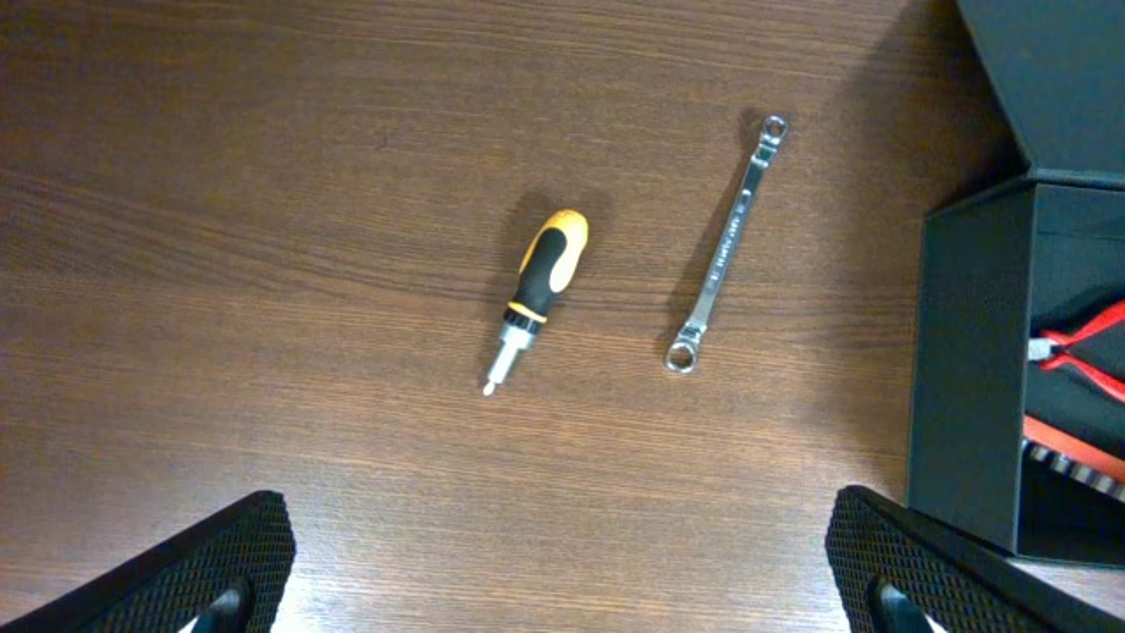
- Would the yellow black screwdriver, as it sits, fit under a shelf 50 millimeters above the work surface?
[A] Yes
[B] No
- [A] Yes
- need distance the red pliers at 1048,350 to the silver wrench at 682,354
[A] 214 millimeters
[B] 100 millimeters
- [A] 214 millimeters
